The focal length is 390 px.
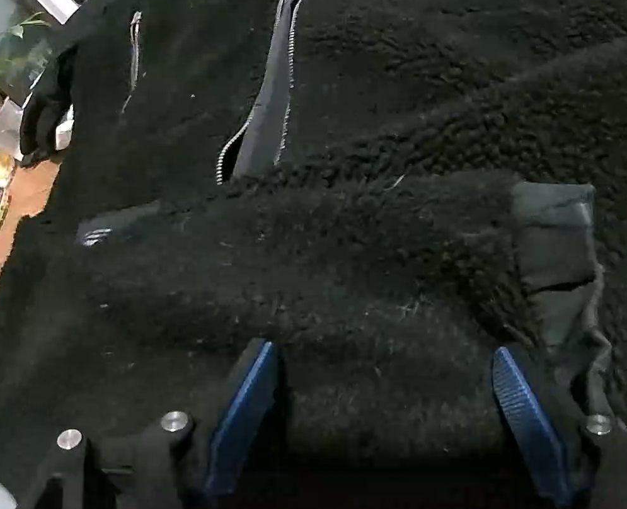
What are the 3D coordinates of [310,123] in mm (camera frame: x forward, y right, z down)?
(186, -3, -65)

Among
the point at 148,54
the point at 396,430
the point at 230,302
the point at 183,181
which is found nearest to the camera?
the point at 396,430

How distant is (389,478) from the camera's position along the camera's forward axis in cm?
10.1

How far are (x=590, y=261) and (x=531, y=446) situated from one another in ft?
0.239

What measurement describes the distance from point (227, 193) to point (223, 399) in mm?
114

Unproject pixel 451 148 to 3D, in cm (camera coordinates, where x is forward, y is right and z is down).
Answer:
(14.3, 5.4, -4.2)

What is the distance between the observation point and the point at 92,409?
152 millimetres

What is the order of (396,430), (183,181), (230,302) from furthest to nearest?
(183,181) > (230,302) > (396,430)

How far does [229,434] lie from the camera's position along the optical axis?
3.07 inches

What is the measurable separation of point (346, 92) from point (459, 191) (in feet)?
0.276

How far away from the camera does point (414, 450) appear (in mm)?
101

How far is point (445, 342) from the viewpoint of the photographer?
0.388 feet

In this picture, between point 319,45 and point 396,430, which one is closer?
point 396,430

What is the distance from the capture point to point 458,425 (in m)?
0.099

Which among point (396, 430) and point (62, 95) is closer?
point (396, 430)

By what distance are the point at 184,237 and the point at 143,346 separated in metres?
0.055

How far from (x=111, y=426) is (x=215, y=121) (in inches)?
6.95

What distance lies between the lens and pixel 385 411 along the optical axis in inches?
4.34

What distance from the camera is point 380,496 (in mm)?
98

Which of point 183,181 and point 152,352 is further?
point 183,181

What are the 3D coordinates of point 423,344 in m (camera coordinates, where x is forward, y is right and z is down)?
(0.119, 0.035, 0.029)

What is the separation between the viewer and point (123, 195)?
0.243m

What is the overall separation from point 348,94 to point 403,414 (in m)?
0.147
